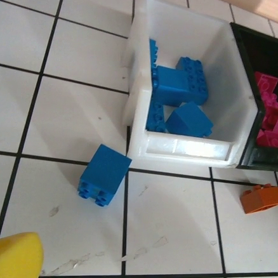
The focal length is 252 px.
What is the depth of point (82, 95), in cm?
27.8
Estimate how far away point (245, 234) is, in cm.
27.1
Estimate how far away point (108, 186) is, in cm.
20.8
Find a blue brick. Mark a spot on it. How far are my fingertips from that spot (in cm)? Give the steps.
Where the fingertips would meet: at (165, 245), depth ≈ 9.4 cm
Blue brick: at (104, 174), depth ≈ 21.1 cm
Forward = object depth - fingertip depth = 21.1 - 9.4 = 11.7 cm
Right of the fingertips ≈ -5.0 cm
Down from the fingertips ≈ -1.6 cm
Total distance = sqrt(forward^2 + right^2 + down^2) = sqrt(11.7^2 + (-5.0)^2 + (-1.6)^2) = 12.8 cm
